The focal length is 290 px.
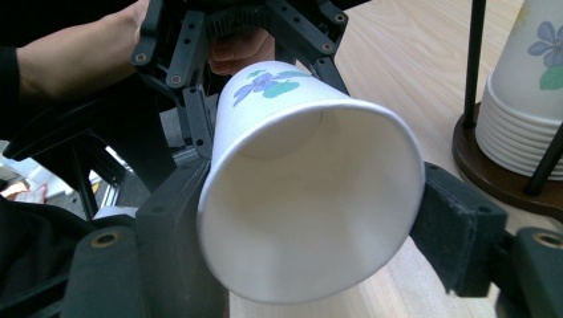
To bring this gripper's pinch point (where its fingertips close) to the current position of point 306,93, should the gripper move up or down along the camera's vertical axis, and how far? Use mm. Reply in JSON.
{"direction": "up", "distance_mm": 22}

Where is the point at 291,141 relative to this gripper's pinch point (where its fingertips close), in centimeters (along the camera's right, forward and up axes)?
(-0.4, 2.7, 1.5)

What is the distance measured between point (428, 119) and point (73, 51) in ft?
1.197

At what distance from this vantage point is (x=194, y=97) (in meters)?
0.129

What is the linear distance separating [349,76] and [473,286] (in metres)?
0.284

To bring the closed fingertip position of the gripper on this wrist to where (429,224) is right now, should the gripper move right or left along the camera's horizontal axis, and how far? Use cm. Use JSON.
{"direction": "right", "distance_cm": 3.2}

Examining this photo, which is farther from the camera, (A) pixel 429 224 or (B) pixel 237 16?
(B) pixel 237 16

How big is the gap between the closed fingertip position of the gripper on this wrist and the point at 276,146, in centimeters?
3.2

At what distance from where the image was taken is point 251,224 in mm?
97

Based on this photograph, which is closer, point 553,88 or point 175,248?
point 175,248

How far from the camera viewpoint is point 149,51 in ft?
0.456

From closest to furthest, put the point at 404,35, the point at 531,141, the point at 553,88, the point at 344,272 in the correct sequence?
the point at 344,272, the point at 553,88, the point at 531,141, the point at 404,35

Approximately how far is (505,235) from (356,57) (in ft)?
1.033

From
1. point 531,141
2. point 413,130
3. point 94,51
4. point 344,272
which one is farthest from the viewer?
point 94,51

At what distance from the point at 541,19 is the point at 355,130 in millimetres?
111

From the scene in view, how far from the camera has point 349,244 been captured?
0.095 meters

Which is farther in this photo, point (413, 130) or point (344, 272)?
point (413, 130)

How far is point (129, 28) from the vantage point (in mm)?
288

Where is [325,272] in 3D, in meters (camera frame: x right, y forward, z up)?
(0.014, 0.092, -0.036)

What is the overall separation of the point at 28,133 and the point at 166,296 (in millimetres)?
417

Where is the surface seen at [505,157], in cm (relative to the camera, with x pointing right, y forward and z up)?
(14.1, 18.0, 0.1)

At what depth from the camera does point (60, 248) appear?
30.5cm

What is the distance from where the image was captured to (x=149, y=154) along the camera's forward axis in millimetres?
437

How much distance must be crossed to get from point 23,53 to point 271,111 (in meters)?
0.401

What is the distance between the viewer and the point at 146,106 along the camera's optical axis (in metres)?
0.391

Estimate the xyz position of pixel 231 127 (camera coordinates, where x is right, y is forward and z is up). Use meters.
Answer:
(-0.012, 0.072, 0.008)

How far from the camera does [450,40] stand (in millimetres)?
314
